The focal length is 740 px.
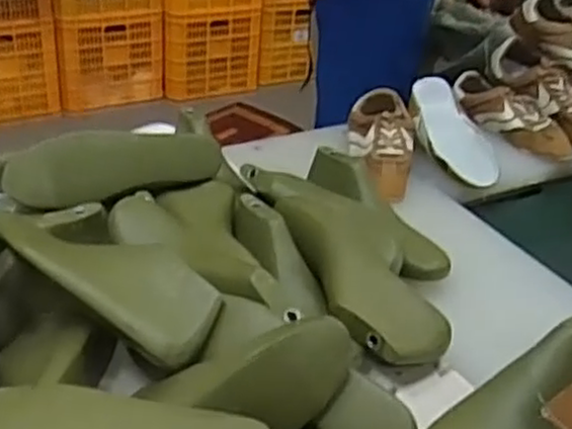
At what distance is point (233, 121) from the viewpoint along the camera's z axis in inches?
64.12

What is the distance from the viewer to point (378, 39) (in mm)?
1549

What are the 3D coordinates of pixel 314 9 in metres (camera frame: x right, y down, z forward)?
(0.059, -0.428, 1.553)

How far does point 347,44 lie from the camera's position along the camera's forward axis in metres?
1.558

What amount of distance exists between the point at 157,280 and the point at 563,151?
2.510 feet

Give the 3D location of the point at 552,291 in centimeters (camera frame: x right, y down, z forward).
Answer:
(32.1, 9.3, 89.4)

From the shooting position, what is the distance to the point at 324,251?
2.552 feet

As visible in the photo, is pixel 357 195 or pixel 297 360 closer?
pixel 297 360

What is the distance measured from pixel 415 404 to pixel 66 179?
0.436 meters

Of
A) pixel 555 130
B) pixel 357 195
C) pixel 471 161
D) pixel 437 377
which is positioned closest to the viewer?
pixel 437 377

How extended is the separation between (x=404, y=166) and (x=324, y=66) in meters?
0.618

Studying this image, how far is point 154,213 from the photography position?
770mm

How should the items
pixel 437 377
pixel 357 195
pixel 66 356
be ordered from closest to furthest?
pixel 66 356 < pixel 437 377 < pixel 357 195

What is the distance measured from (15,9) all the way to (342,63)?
1616mm

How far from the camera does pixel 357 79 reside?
5.211 ft

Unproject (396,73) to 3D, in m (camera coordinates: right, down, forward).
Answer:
(0.236, -0.302, 1.591)

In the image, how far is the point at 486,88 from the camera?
4.116ft

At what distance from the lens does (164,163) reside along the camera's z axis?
2.826 feet

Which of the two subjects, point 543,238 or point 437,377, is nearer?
point 437,377

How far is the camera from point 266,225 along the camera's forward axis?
0.797 m

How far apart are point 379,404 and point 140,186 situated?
0.400m

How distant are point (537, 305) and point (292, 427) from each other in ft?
1.464

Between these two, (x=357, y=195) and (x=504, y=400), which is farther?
(x=357, y=195)
